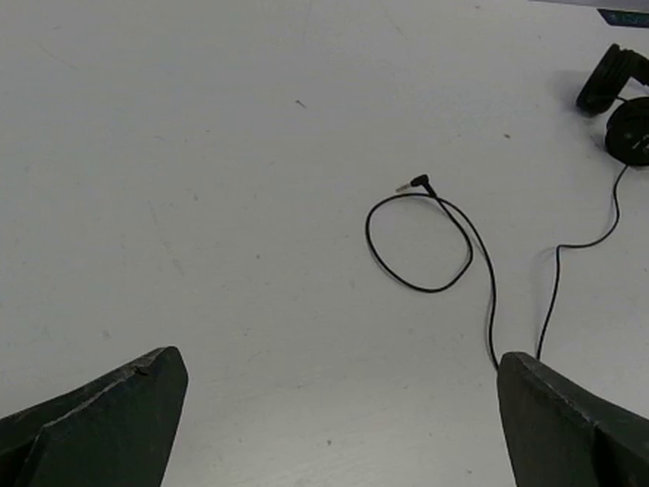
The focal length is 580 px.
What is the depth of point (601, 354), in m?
0.460
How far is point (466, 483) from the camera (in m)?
0.369
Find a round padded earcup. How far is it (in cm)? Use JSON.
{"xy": [642, 138], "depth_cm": 56.8}
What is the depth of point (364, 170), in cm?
47.8
